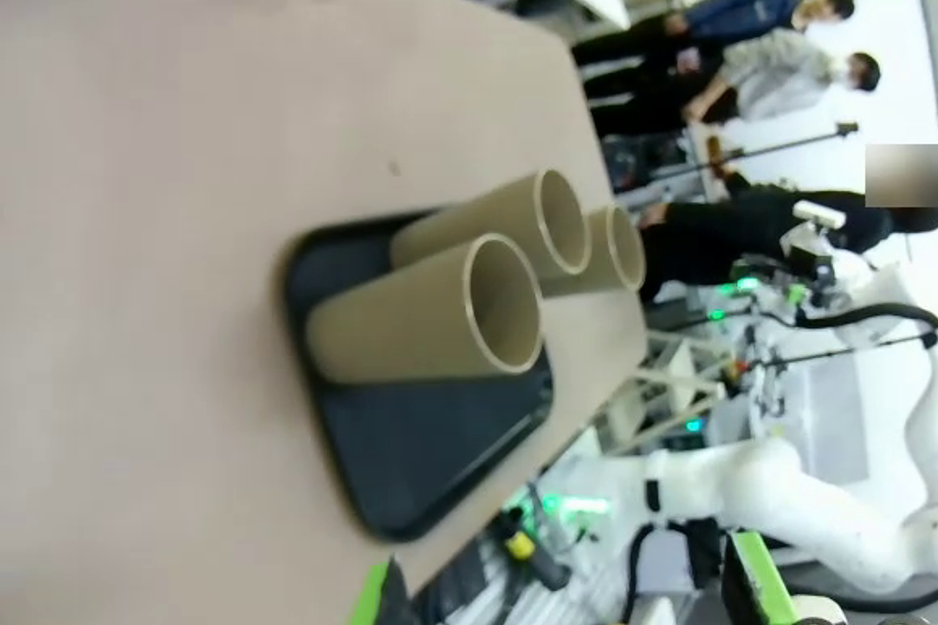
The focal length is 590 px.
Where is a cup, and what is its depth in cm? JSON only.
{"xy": [455, 314], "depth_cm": 33.1}
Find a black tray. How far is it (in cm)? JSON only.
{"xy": [411, 446], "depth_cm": 49.6}
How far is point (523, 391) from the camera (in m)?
0.668
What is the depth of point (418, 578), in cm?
47.5
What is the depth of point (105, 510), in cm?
26.7
